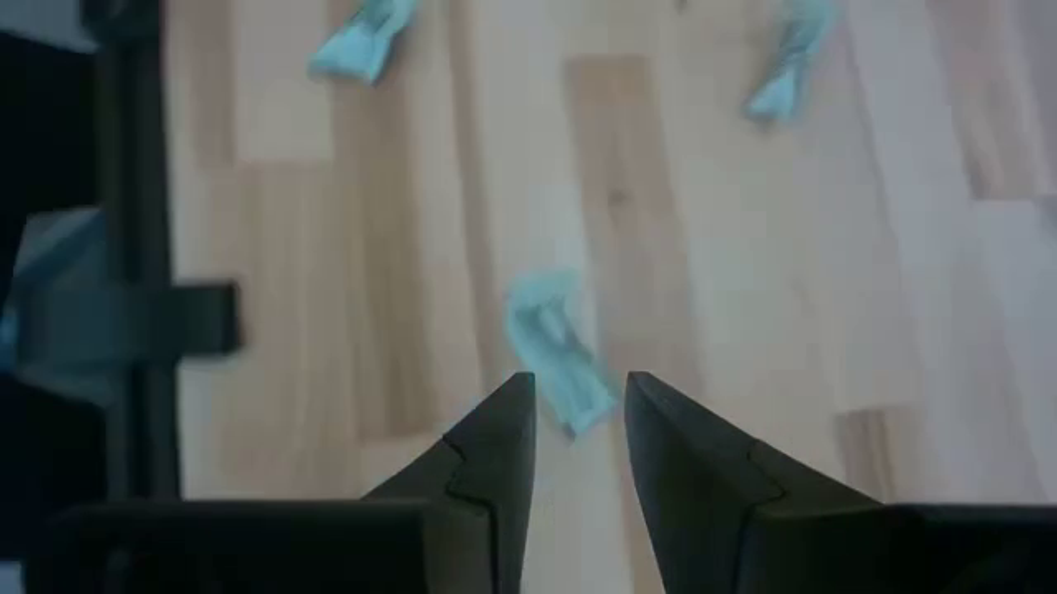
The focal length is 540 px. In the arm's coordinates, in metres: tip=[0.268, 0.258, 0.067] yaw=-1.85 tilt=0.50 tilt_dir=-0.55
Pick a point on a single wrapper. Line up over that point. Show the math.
Single wrapper: at (554, 350)
Where the gripper would land: (526, 381)
Error right in the picture ≈ 0.008 m
Error up in the picture ≈ 0.011 m
Picture right, in the arm's axes = (cos(yaw), sin(yaw)) = (cos(-1.85), sin(-1.85)) = (-0.276, -0.961)
Picture up, in the arm's axes = (-sin(yaw), cos(yaw)) = (0.961, -0.276)
Move = error right × picture right + error up × picture up = 0.008 × (-0.276, -0.961) + 0.011 × (0.961, -0.276) = (0.008, -0.011) m
Goal = tip + move = (0.268, 0.258) + (0.008, -0.011) = (0.276, 0.247) m
Distance to move = √(0.008² + (-0.011)²) = 0.014 m
Lined up already (within 0.02 m)? 0.014 < 0.02, so yes
